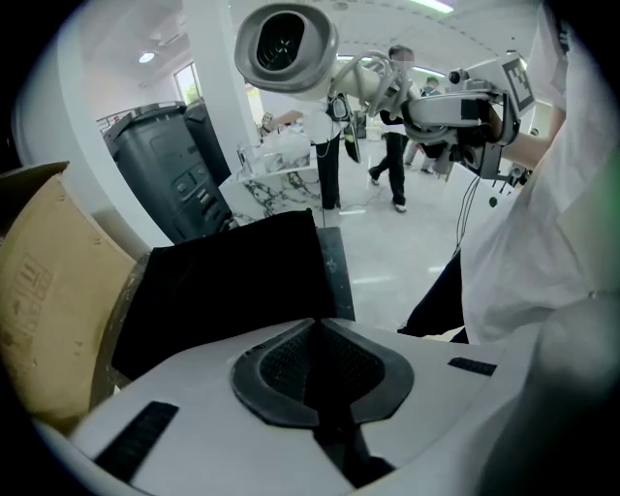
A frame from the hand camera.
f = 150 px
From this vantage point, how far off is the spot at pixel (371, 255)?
~115.0 centimeters.
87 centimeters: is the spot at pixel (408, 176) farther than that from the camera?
Yes.
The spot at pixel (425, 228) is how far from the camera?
~124.9 centimeters.
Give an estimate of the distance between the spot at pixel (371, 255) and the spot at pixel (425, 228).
~69.6 centimeters.
